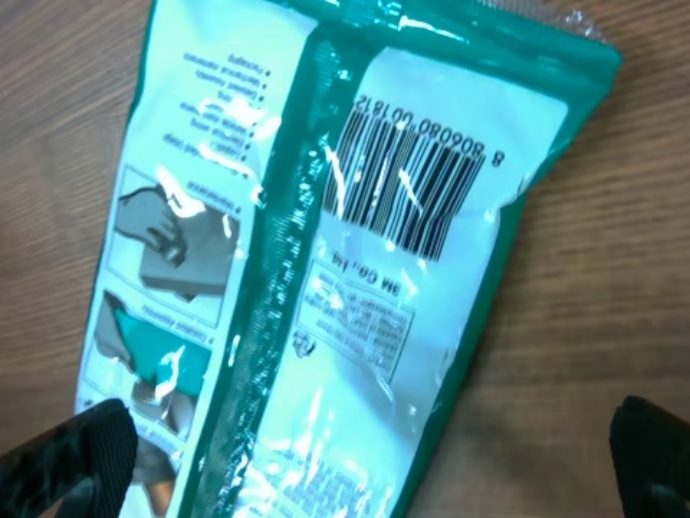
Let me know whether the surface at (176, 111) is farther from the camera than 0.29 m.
No.
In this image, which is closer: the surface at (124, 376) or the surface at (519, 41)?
The surface at (519, 41) is closer.
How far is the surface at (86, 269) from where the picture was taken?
0.199 m, roughly.
